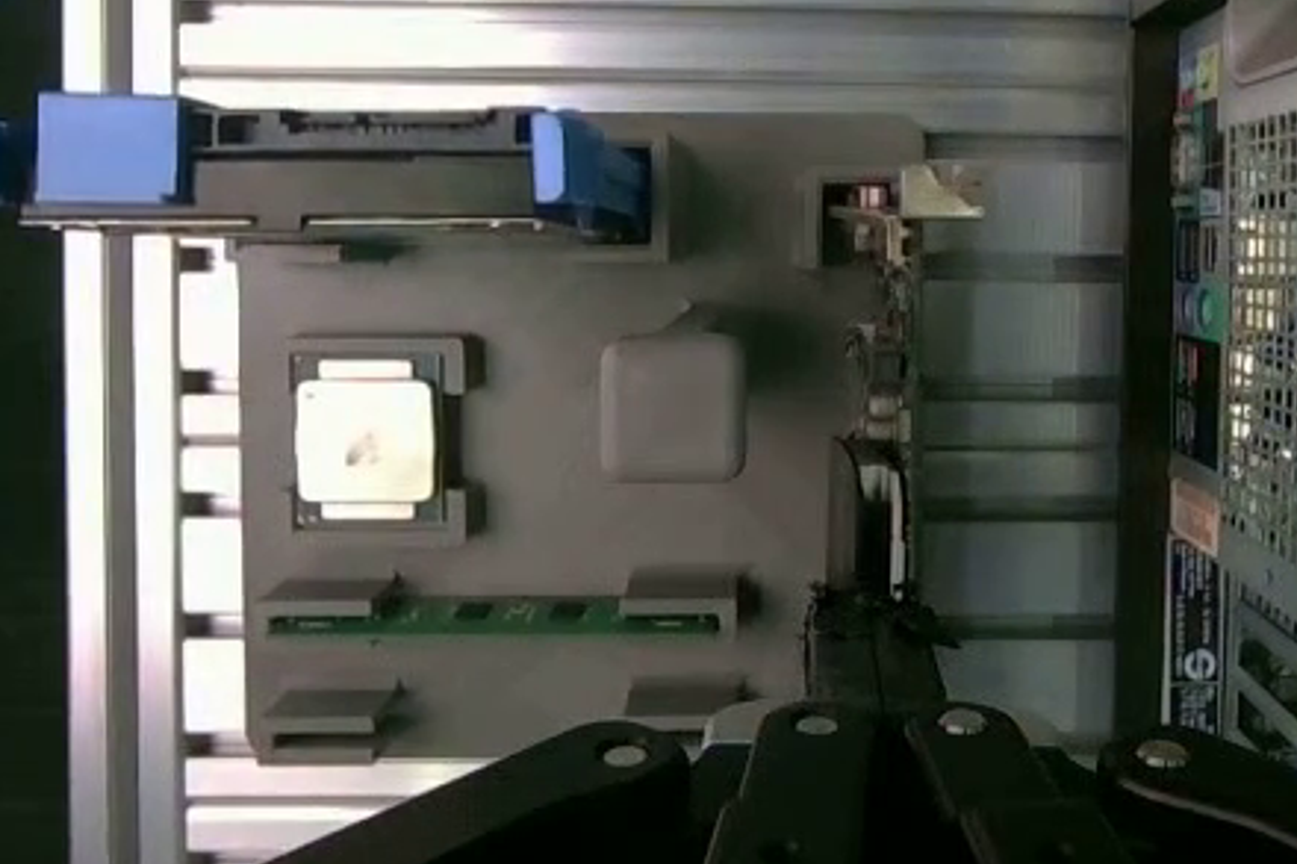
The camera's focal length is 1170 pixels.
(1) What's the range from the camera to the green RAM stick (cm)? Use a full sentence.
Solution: The scene depth at the green RAM stick is 35.8 cm.
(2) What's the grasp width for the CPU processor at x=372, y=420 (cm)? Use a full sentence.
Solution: A grasp on the CPU processor at x=372, y=420 requires a jaw opening of about 4.8 cm.
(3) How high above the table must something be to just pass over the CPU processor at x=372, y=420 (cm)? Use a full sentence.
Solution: The top of the CPU processor at x=372, y=420 is 2.2 cm above the table.
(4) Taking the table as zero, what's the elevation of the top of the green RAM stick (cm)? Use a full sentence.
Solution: The top of the green RAM stick is 2.8 cm above the table.
